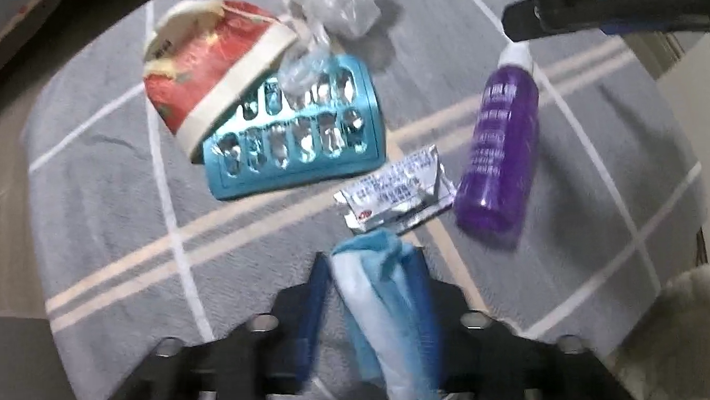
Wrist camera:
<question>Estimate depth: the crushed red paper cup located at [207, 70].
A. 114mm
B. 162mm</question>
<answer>B</answer>
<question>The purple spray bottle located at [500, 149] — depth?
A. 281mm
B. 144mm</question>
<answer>B</answer>
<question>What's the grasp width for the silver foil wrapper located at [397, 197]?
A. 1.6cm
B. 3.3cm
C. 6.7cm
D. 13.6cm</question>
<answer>B</answer>
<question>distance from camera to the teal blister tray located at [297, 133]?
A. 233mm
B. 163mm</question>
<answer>B</answer>
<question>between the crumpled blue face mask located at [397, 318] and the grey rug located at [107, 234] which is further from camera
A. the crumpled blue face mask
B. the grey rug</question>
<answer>B</answer>
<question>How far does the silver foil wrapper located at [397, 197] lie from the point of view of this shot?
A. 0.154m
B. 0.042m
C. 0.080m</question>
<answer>A</answer>
